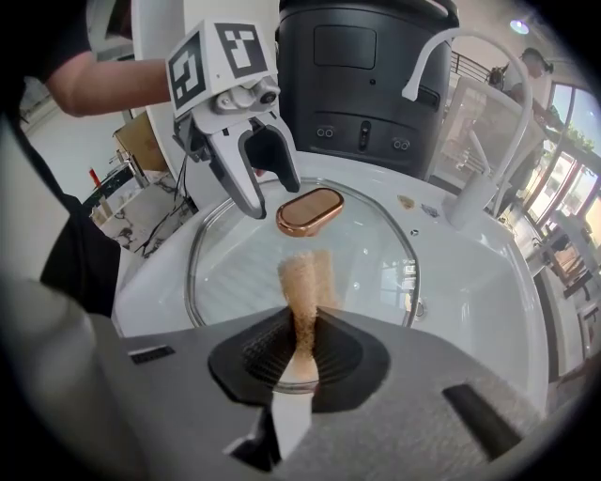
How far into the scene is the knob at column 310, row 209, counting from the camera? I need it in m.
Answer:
0.126 m.
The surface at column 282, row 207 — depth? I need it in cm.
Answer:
Depth: 12.7 cm.
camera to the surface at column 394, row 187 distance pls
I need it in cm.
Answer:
The surface at column 394, row 187 sits about 26.9 cm away.
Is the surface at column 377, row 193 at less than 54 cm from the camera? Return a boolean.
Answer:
True
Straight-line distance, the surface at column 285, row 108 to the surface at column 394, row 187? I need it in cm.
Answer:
I get 39.3 cm.
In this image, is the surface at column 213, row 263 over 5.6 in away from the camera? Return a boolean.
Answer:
True
